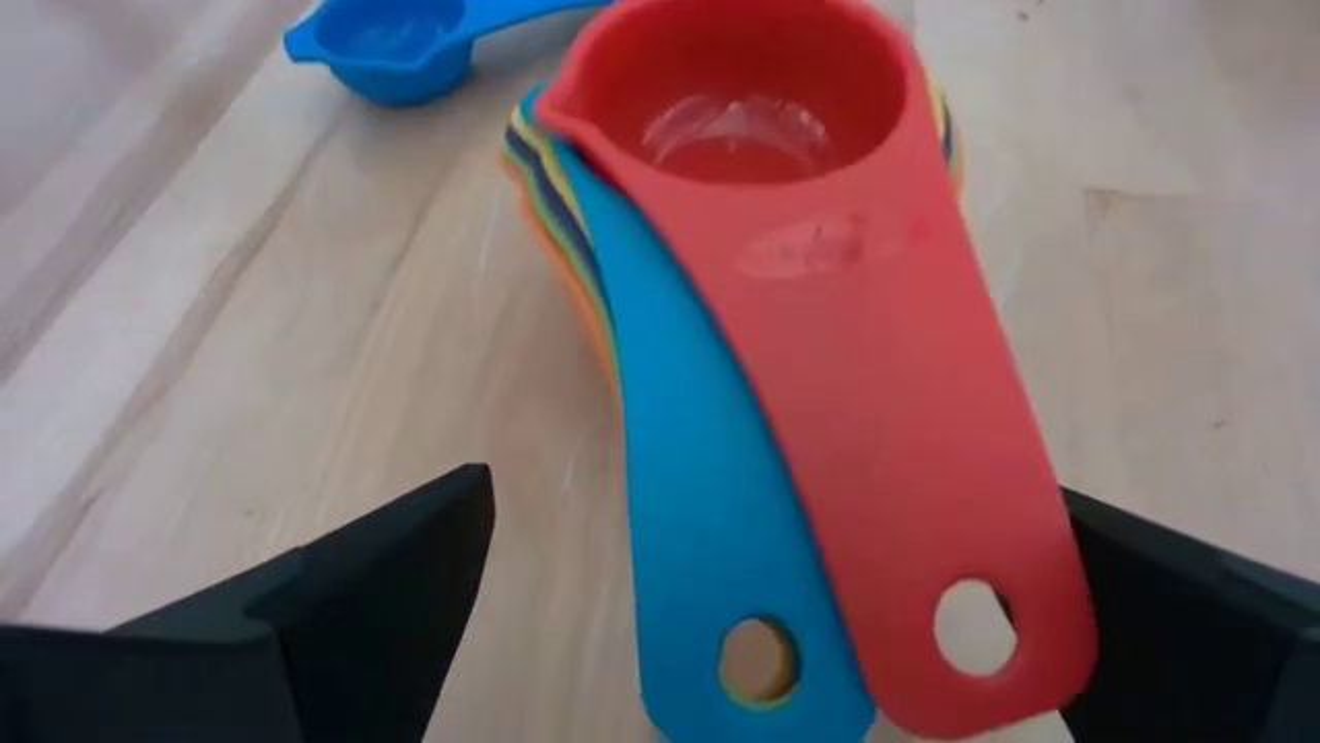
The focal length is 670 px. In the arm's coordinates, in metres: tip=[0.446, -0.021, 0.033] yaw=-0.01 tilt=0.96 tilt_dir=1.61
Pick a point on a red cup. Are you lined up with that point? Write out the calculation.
Red cup: at (739, 106)
Where the gripper would land if lowered vertically: (727, 490)
Offset right in the image: about 0.006 m
Offset up in the image: about 0.071 m
Image right, in the arm's axes = (cos(yaw), sin(yaw)) = (cos(-0.01), sin(-0.01)) = (1.000, -0.010)
Image up, in the arm's axes = (-sin(yaw), cos(yaw)) = (0.010, 1.000)
Move = offset right * image right + offset up * image up = 0.006 * (1.000, -0.010) + 0.071 * (0.010, 1.000) = (0.007, 0.071) m
Goal = tip + move = (0.446, -0.021) + (0.007, 0.071) = (0.453, 0.050) m
Length of the move = sqrt(0.007^2 + 0.071^2) = 0.071 m
Lined up (within 0.02 m)? 0.071 >= 0.02, so no
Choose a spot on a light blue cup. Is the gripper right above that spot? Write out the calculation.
Light blue cup: at (392, 44)
Where the gripper would land if lowered vertically: (727, 490)
Offset right in the image: about -0.101 m
Offset up in the image: about 0.168 m
Image right, in the arm's axes = (cos(yaw), sin(yaw)) = (cos(-0.01), sin(-0.01)) = (1.000, -0.010)
Image up, in the arm's axes = (-sin(yaw), cos(yaw)) = (0.010, 1.000)
Move = offset right * image right + offset up * image up = -0.101 * (1.000, -0.010) + 0.168 * (0.010, 1.000) = (-0.099, 0.169) m
Goal = tip + move = (0.446, -0.021) + (-0.099, 0.169) = (0.347, 0.148) m
Length of the move = sqrt((-0.099)^2 + 0.169^2) = 0.196 m
Lined up (within 0.02 m)? 0.196 >= 0.02, so no
